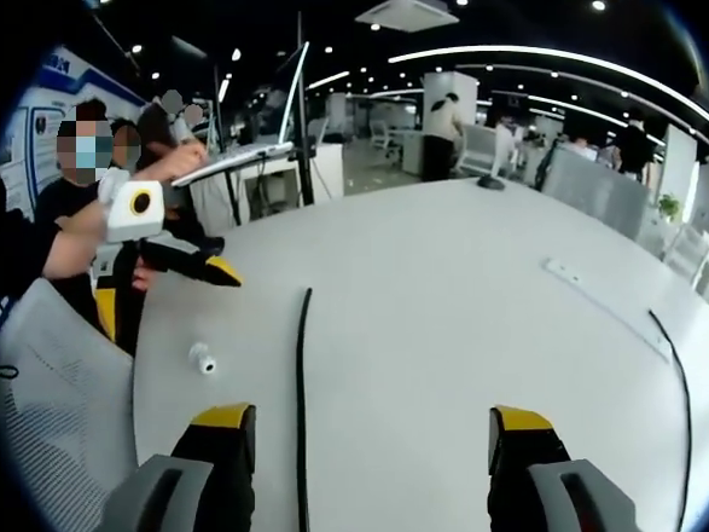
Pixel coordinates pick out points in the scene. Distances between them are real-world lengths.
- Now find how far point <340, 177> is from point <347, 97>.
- That's roughly 4029 millimeters.
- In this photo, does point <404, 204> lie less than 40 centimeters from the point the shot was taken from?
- No.
